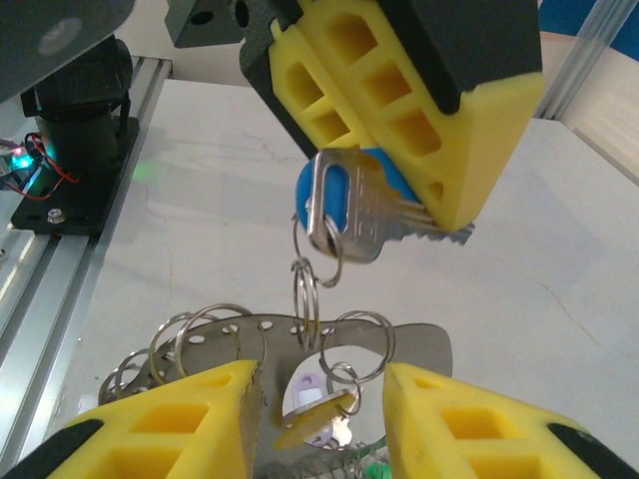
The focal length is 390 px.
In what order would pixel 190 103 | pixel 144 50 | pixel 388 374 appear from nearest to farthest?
pixel 388 374, pixel 190 103, pixel 144 50

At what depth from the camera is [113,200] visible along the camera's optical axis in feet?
1.213

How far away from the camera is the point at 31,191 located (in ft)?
1.143

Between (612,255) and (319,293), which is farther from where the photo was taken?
(612,255)

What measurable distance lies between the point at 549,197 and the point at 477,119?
1.711 feet

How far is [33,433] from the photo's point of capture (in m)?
0.221

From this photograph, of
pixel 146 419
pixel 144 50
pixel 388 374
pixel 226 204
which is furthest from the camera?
pixel 144 50

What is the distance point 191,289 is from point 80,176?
0.171 m

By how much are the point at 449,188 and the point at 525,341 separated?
299 millimetres

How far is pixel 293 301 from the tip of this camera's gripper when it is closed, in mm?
227

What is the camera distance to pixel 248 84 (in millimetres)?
667

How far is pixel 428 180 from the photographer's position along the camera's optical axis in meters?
0.091

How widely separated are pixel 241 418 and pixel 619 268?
498 mm

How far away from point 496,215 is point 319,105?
0.425 m

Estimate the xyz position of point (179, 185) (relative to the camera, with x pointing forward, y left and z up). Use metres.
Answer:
(0.404, 0.143, 0.056)

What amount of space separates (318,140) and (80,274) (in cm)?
27.9

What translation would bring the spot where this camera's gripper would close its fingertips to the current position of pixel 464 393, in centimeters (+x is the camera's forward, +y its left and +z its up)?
(-2.0, -2.7, 0.4)

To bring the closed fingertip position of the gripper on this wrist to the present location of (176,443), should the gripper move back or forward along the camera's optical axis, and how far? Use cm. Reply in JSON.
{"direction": "back", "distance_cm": 3.4}

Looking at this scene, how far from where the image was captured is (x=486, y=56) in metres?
0.077

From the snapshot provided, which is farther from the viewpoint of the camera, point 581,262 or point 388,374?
point 581,262

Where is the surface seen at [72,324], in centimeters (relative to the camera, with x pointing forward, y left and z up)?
(27.3, 17.2, -6.0)

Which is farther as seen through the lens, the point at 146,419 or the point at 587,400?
the point at 587,400

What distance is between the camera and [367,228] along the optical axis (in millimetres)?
87

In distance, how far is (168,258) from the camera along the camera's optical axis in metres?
0.330

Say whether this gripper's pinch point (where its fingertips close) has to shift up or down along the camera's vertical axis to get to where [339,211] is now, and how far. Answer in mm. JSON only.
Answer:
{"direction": "up", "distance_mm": 40}

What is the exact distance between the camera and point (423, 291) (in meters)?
0.353

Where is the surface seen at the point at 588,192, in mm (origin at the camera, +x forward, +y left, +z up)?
(548, -382, 67)
